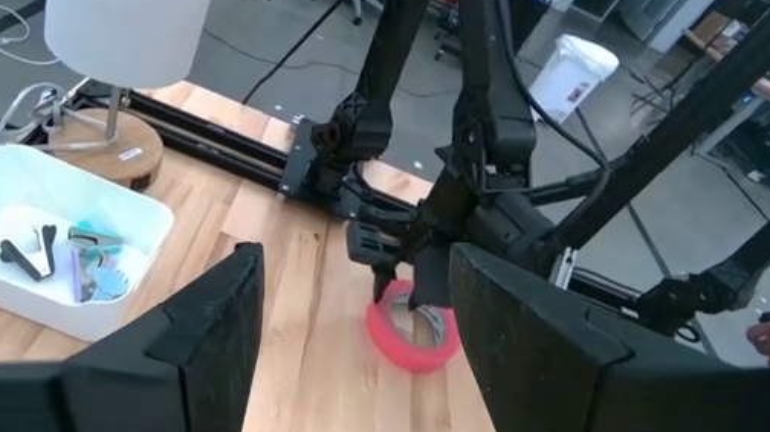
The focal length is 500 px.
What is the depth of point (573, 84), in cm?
351.7
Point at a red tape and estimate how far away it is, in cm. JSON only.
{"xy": [419, 359], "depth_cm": 58.1}
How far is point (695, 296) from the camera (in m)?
0.758
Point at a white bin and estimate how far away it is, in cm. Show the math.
Position in the image: (22, 191)
Edges: (5, 309), (66, 163)
Span in the image = √((66 - 5)² + (309 - 163)²) = 158 px
Actual span ≈ 15.4 cm
Depth = focal length · actual span / span in the image = 500 · 15.4 / 158 = 48.7 cm
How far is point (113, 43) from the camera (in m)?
0.481
